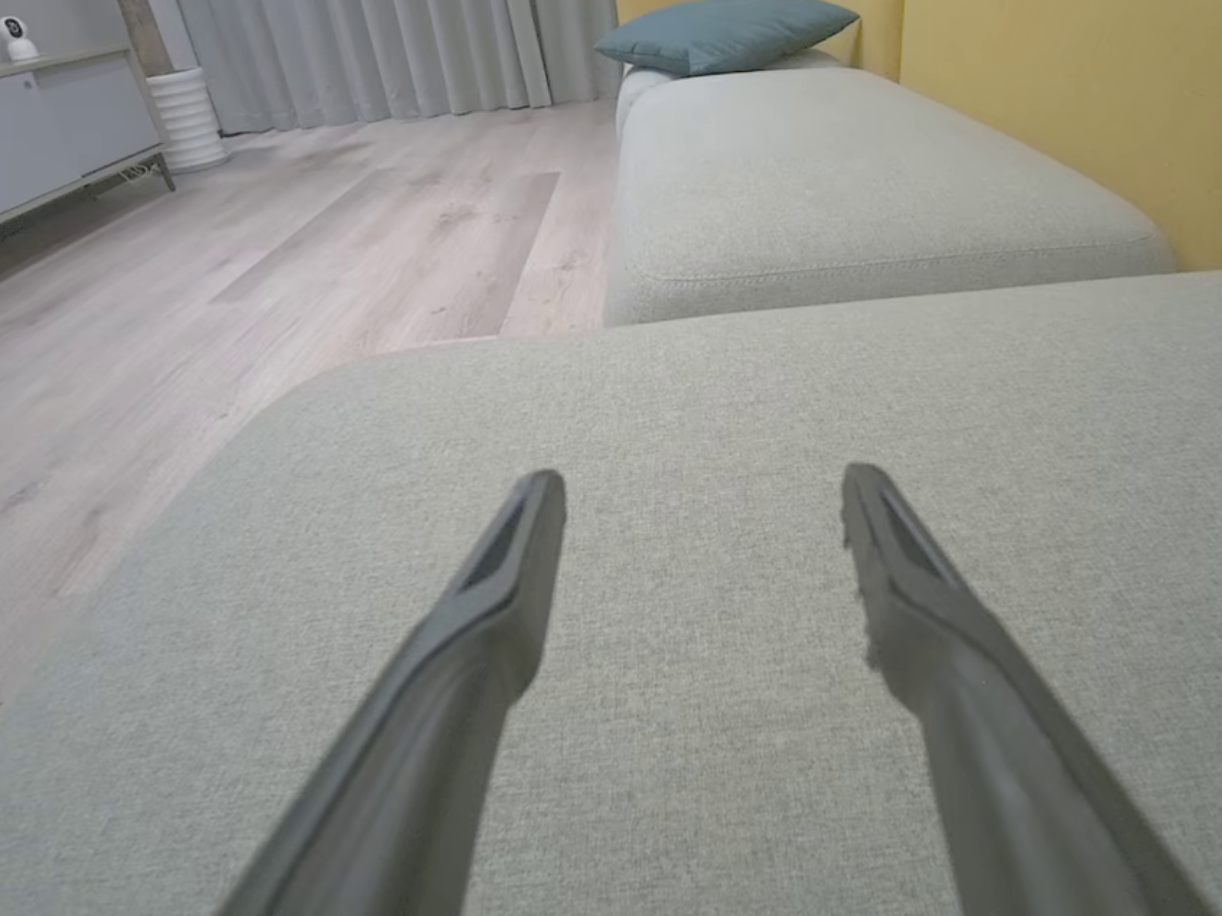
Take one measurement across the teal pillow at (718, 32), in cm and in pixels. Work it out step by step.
Real size ~ 65.9 cm
Endpoints: (596, 46), (857, 17)
Size in the image = sqrt((857 - 596)**2 + (46 - 17)**2) = 263 px
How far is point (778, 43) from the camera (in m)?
1.609
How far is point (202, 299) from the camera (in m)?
1.617
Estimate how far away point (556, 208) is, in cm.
201.3
